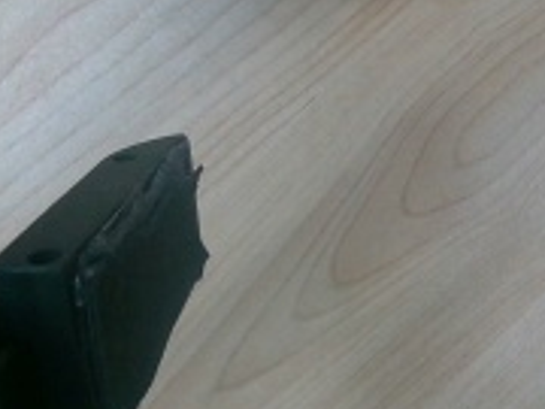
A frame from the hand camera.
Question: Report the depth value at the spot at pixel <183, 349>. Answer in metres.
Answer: 0.206 m

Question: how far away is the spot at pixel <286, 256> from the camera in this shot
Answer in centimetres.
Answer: 20.2 cm

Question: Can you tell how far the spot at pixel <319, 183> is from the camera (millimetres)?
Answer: 201 mm

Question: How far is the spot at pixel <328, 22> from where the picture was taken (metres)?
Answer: 0.201 m

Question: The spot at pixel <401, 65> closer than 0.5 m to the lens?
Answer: Yes

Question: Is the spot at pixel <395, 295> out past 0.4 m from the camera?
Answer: No

